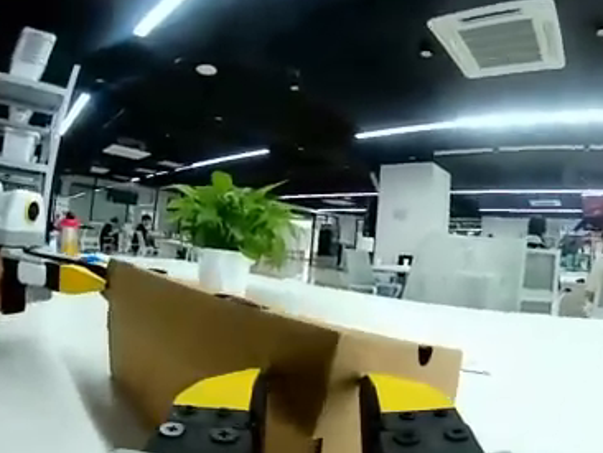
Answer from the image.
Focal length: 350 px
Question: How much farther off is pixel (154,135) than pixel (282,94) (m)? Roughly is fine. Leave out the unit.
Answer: 1.2

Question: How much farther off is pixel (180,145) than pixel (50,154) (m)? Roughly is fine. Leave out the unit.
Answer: 3.5

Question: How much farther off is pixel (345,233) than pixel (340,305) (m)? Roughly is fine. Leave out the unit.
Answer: 4.8

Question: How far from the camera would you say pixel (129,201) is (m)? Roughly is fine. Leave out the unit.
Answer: 5.2

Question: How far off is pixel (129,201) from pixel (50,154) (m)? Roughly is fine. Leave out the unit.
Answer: 3.5

